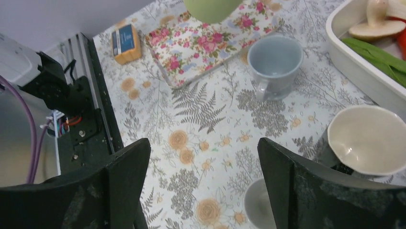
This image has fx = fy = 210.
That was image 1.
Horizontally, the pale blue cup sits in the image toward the right.
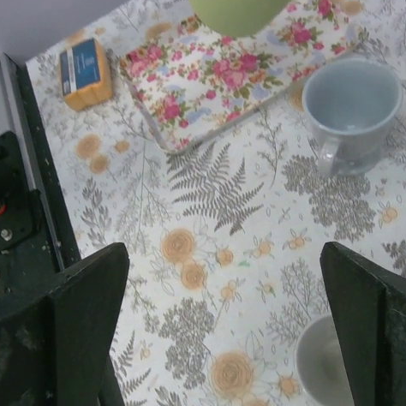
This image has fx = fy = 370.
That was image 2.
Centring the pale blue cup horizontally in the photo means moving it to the left.
